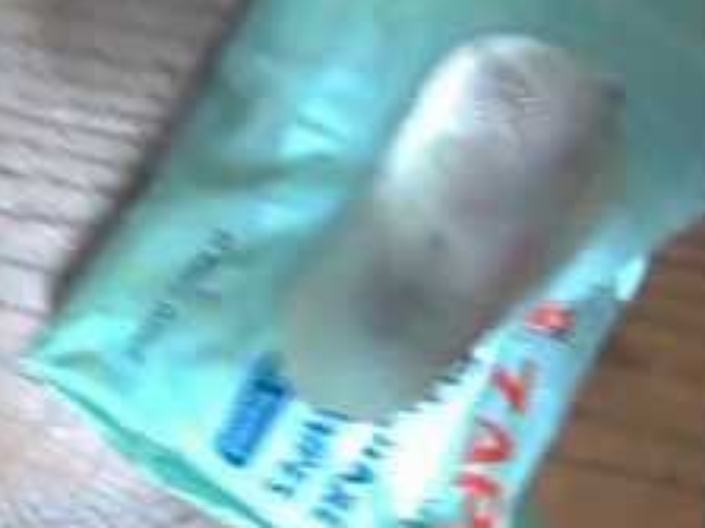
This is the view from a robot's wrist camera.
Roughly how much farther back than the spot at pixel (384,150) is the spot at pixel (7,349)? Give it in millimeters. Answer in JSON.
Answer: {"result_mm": 46}
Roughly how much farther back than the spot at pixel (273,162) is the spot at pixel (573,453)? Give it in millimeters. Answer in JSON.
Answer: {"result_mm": 54}
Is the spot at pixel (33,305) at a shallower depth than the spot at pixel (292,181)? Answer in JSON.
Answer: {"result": false}
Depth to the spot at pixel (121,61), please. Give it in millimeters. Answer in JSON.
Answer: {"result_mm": 137}
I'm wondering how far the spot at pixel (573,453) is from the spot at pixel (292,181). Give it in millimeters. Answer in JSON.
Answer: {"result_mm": 78}
